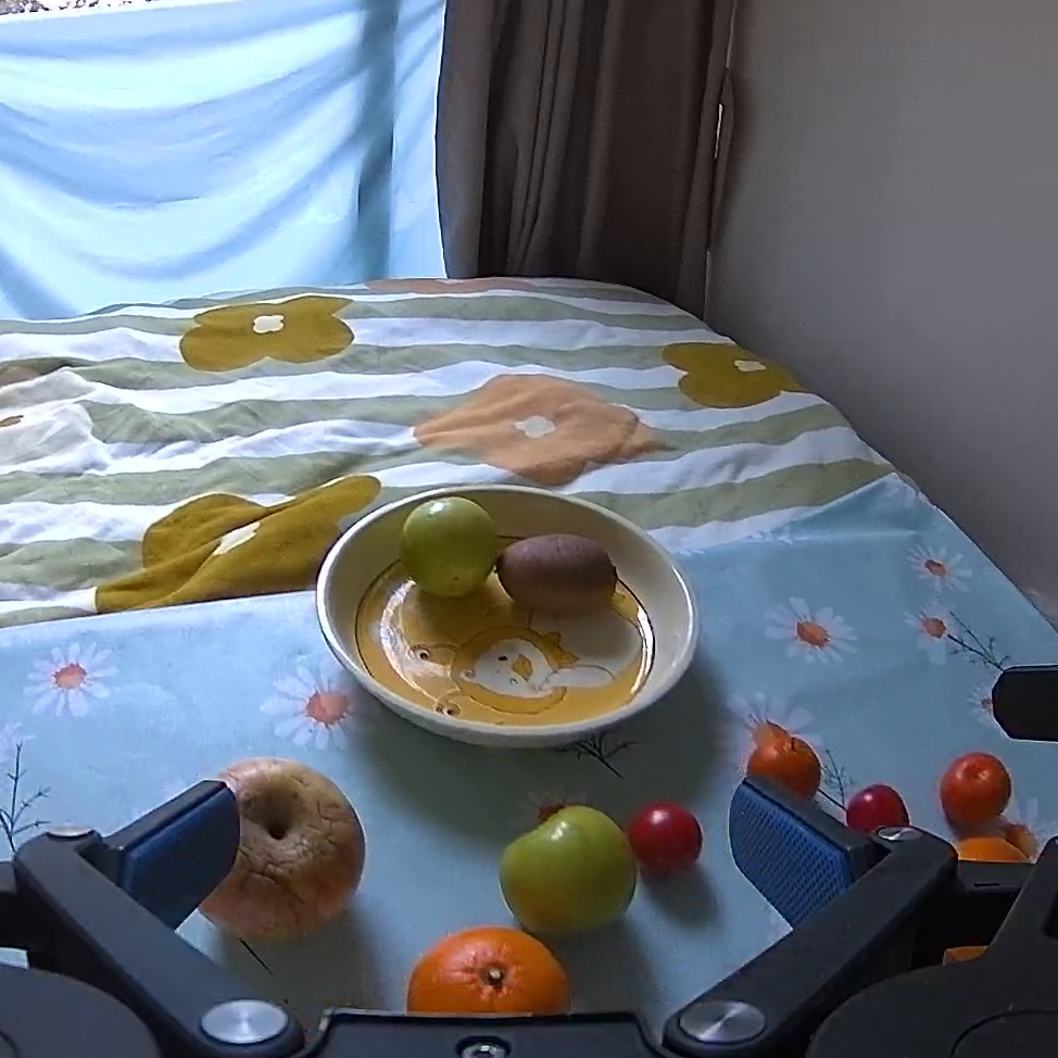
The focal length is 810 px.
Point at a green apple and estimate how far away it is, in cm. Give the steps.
Pixel: (565, 874)
Endpoints: (507, 904), (628, 844)
Apparent size = √((628 − 507)² + (904 − 844)²) = 135 px
Actual size ≈ 5.3 cm
Distance from the camera = focal length × actual size / apparent size = 810 × 5.3 / 135 = 31.8 cm
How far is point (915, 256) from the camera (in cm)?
103.1
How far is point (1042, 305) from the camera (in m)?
0.83
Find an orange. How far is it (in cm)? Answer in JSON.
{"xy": [487, 967], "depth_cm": 26.1}
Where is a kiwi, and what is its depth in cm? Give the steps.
Pixel: (565, 575)
Endpoints: (496, 575), (616, 575)
Apparent size = 616 − 496 = 120 px
Actual size ≈ 6.7 cm
Distance from the camera = focal length × actual size / apparent size = 810 × 6.7 / 120 = 45.2 cm
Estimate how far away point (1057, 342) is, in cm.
82.0
